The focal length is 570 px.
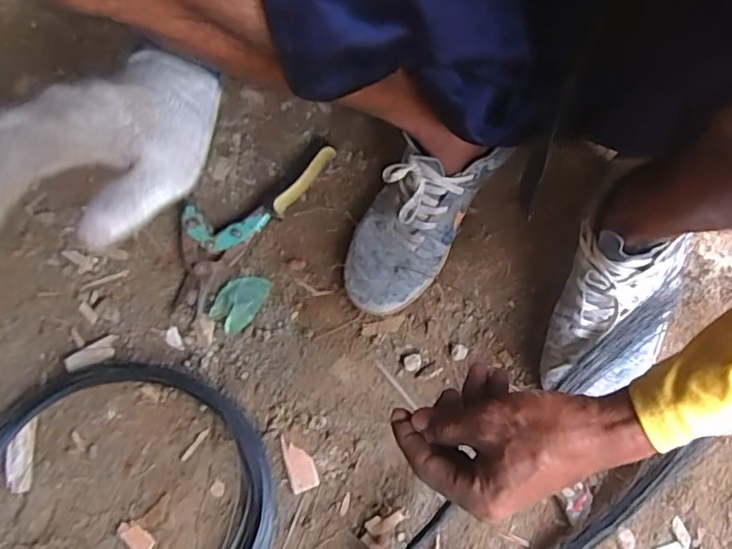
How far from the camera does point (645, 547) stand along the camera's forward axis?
49.1cm

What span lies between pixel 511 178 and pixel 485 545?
1.233ft

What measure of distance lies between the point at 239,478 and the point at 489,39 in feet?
1.492

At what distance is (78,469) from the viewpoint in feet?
2.013

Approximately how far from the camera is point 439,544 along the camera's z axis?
51.9 centimetres

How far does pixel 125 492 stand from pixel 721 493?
588 mm

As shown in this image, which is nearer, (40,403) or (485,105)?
(485,105)

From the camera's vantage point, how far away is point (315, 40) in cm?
28.3

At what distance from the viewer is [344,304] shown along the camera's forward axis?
0.633 metres

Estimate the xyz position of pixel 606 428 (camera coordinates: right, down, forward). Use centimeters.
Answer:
(13.2, 8.5, 29.0)

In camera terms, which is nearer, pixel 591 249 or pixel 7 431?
pixel 591 249

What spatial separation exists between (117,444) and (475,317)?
0.391 meters

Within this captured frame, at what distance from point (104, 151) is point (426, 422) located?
0.255 m

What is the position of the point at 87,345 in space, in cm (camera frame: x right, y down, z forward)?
(-29.1, 7.8, 65.8)

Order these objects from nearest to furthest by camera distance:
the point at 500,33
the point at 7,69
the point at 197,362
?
the point at 500,33
the point at 197,362
the point at 7,69

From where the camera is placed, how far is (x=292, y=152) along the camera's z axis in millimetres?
695

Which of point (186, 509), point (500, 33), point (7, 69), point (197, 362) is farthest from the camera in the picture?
point (7, 69)

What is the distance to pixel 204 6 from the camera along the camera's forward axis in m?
0.265

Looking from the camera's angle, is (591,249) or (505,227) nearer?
(591,249)

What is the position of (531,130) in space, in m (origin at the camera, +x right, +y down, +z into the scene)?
(0.131, -0.112, 0.434)

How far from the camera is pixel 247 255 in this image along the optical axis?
0.669 metres

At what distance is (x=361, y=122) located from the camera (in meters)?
0.669
